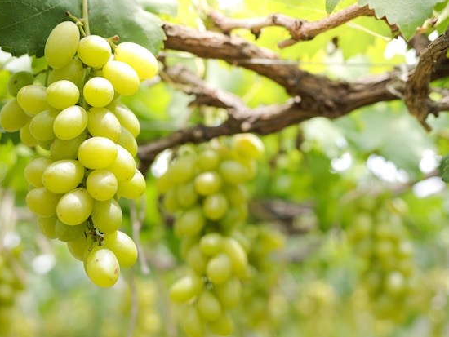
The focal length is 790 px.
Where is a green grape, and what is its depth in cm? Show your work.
Location: (61, 44)
Opposite edges: (51, 67), (71, 21)
Apparent size = √((71 - 51)² + (67 - 21)²) = 50 px
True size ≈ 2.9 cm
Distance from the camera = focal length × true size / apparent size = 790 × 2.9 / 50 = 45.8 cm
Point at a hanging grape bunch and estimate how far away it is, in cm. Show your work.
Location: (82, 144)
Opposite edges: (75, 24), (95, 283)
Apparent size = √((95 - 75)² + (283 - 24)²) = 260 px
True size ≈ 14.7 cm
Distance from the camera = focal length × true size / apparent size = 790 × 14.7 / 260 = 44.7 cm
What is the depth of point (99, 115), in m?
0.452
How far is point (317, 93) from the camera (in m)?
0.639
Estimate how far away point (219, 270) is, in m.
0.612
